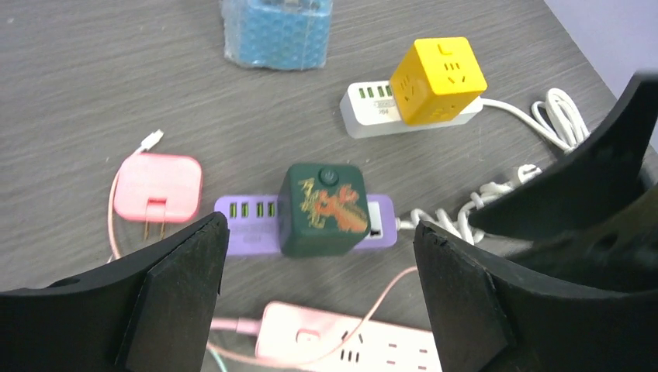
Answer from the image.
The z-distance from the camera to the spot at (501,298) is 7.7 cm.
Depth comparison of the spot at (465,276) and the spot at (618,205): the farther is the spot at (618,205).
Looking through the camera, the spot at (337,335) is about 26.7 cm away.
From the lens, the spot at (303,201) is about 22.5 cm away.
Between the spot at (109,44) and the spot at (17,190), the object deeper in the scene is the spot at (109,44).
